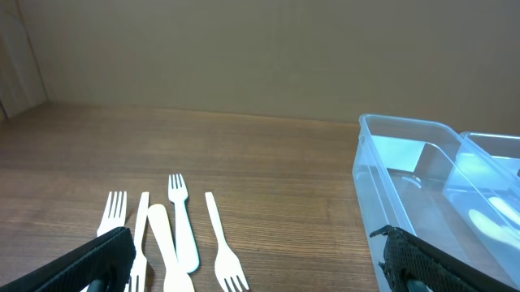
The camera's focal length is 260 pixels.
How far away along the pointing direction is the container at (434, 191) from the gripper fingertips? About 266 mm.
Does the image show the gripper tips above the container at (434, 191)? No.
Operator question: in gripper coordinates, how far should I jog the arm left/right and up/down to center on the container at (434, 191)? It's 271 mm right and 169 mm down in the gripper's frame.
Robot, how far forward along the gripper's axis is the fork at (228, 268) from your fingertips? I'd say 116 mm.
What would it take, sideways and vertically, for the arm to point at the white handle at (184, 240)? 84 mm left and 150 mm down.
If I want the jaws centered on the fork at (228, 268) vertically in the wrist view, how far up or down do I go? Around 158 mm down, I think.
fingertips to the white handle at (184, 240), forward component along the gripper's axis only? Estimated 146 mm.
